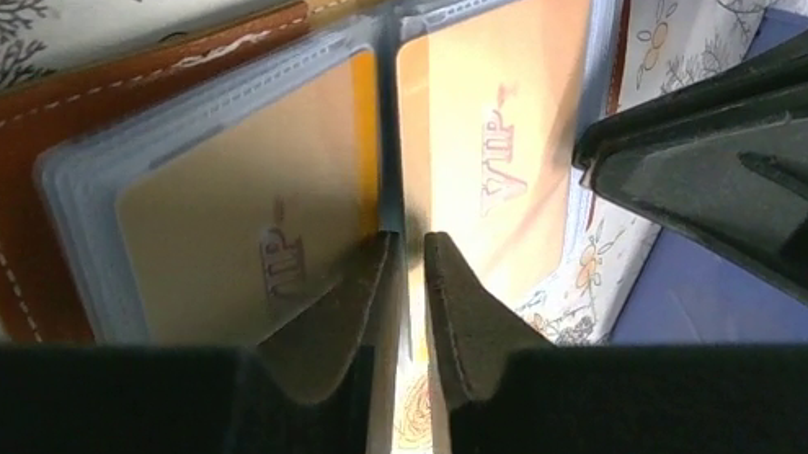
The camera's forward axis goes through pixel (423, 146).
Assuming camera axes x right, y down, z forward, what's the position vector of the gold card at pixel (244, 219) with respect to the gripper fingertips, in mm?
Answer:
(-27, -7, -35)
